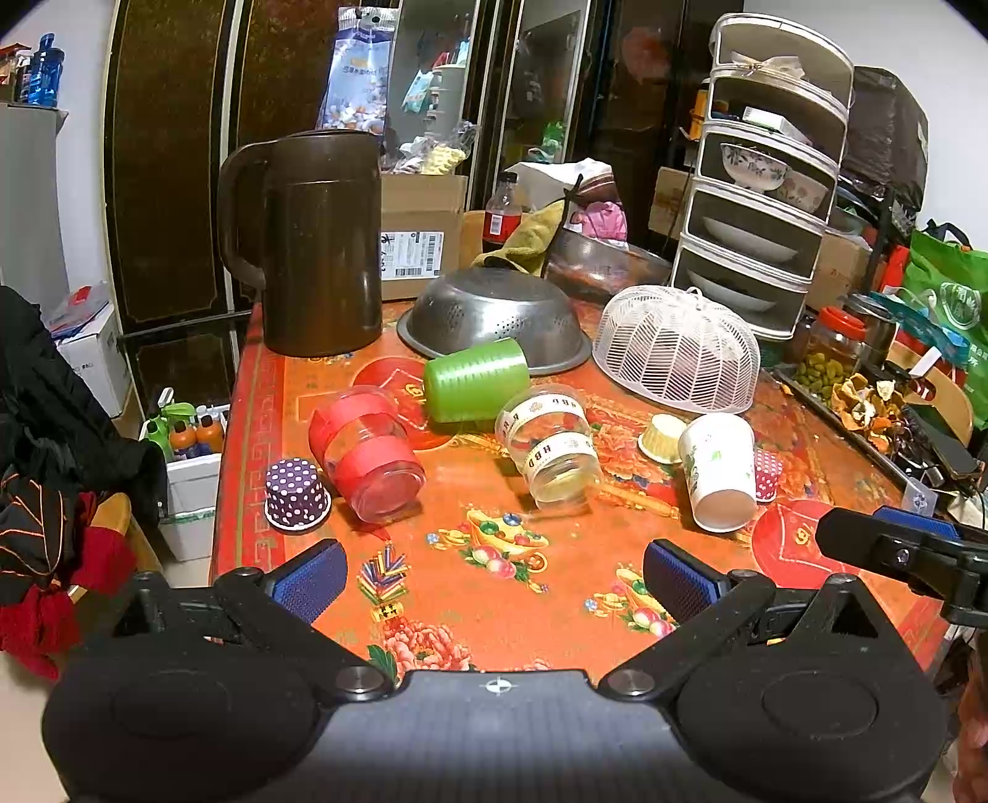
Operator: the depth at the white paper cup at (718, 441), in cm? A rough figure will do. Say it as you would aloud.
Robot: Thirty-four centimetres
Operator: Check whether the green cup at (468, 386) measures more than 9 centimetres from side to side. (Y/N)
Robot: N
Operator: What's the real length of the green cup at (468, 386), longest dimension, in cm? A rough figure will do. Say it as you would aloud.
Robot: Nine centimetres
